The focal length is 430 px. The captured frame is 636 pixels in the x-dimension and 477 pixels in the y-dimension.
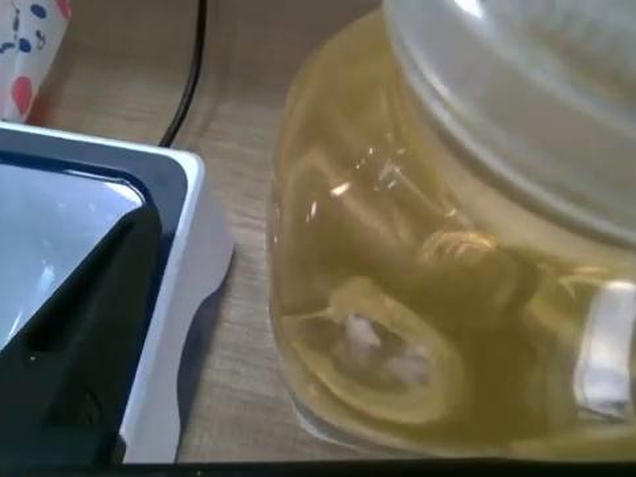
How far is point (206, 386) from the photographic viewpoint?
0.172m

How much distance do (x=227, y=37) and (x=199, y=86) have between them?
0.126 feet

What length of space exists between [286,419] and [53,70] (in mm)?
222

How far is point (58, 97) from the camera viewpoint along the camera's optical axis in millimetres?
224

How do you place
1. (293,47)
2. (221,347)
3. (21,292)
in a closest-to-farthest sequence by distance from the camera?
(21,292), (221,347), (293,47)

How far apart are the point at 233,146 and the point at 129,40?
9.8 centimetres

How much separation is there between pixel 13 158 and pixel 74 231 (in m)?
0.033

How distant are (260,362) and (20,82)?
0.166m

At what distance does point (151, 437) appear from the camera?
0.402 ft

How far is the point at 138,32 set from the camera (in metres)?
0.246

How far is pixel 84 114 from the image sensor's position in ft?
0.725

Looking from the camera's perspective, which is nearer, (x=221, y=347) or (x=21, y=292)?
(x=21, y=292)

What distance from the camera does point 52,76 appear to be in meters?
0.230

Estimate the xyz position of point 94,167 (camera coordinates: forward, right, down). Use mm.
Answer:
(134, -71, -23)

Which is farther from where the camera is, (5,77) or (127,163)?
(5,77)

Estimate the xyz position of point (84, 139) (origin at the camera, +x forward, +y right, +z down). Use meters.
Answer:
(0.135, -0.076, -0.032)

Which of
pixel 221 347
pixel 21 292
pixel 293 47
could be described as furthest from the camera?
pixel 293 47

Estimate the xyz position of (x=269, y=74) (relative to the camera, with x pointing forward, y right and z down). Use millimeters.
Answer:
(238, -27, -91)

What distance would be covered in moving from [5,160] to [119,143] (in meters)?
0.039

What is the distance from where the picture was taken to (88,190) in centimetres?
13.4

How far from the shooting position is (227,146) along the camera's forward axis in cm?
21.9

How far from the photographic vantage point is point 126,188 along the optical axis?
132mm

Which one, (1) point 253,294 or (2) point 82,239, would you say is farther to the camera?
(1) point 253,294
